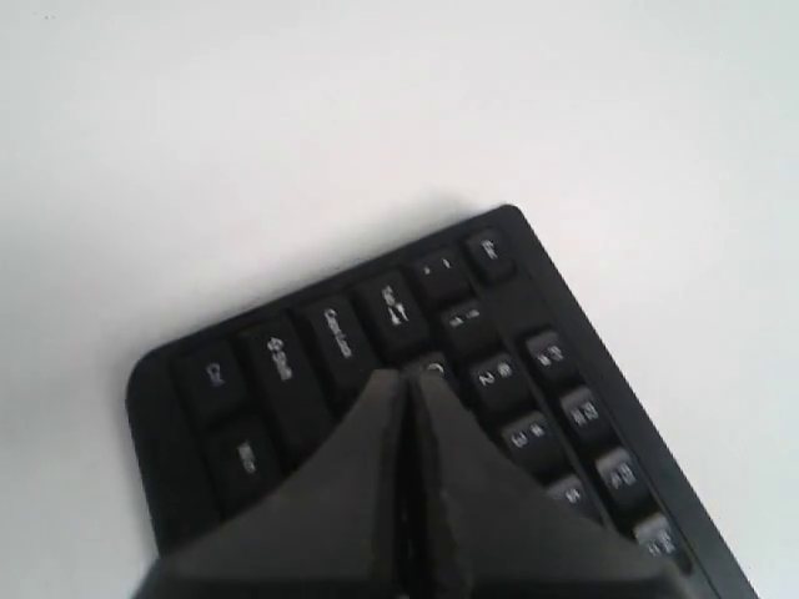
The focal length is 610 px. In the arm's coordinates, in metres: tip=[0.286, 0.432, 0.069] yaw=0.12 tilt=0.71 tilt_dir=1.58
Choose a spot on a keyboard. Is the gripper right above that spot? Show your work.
Keyboard: at (237, 399)
Where the gripper would land: (373, 464)
Gap right in the picture ≈ -0.040 m
Gap up in the picture ≈ 0.017 m
Picture right, in the arm's axes = (cos(yaw), sin(yaw)) = (cos(0.12), sin(0.12)) = (0.993, 0.120)
Picture up, in the arm's axes = (-sin(yaw), cos(yaw)) = (-0.120, 0.993)
Move = gap right * picture right + gap up * picture up = -0.040 * (0.993, 0.120) + 0.017 * (-0.120, 0.993) = (-0.042, 0.012) m
New position = tip + move = (0.286, 0.432) + (-0.042, 0.012) = (0.244, 0.444) m
Length of the move = sqrt((-0.042)^2 + 0.012^2) = 0.044 m
Lined up (within 0.02 m)? 0.044 >= 0.02, so no
